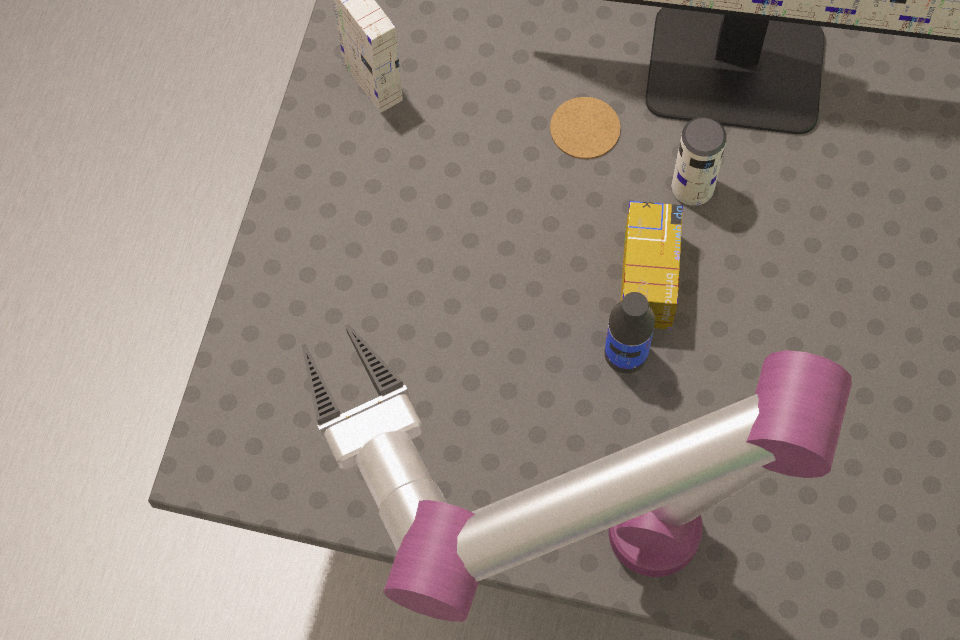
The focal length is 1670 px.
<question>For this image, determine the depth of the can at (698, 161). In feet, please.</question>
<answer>6.5 ft</answer>
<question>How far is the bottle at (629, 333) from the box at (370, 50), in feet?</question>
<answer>1.5 ft</answer>
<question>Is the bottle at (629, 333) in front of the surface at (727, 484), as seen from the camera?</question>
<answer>nope</answer>
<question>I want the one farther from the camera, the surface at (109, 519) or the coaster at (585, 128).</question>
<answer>the surface at (109, 519)</answer>
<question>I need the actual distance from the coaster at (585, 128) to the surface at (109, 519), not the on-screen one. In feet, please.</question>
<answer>3.7 ft</answer>
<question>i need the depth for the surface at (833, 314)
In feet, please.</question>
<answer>6.6 ft</answer>
